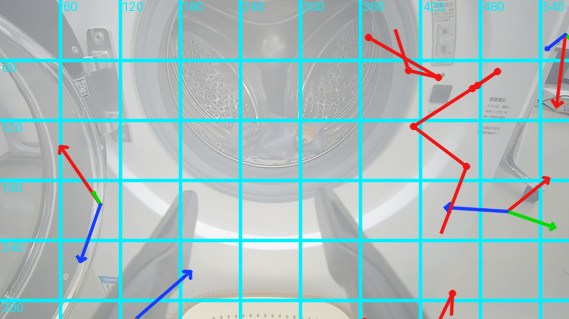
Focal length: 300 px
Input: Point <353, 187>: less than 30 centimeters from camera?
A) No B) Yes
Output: A
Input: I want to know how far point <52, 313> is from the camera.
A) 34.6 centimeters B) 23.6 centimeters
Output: B
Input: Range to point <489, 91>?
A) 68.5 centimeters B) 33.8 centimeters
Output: B
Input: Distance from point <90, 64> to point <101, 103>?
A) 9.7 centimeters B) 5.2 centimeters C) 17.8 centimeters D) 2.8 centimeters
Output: B
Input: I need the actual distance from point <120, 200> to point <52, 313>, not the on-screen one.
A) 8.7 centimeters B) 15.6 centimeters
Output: B
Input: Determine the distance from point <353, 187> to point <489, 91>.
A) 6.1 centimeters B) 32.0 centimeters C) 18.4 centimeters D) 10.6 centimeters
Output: C
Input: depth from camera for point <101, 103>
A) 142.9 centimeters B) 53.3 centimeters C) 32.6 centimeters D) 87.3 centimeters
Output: C
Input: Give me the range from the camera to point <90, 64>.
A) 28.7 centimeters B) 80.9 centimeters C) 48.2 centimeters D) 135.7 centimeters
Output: A
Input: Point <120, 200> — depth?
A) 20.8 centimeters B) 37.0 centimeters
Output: B
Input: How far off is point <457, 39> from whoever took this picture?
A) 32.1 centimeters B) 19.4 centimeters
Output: A
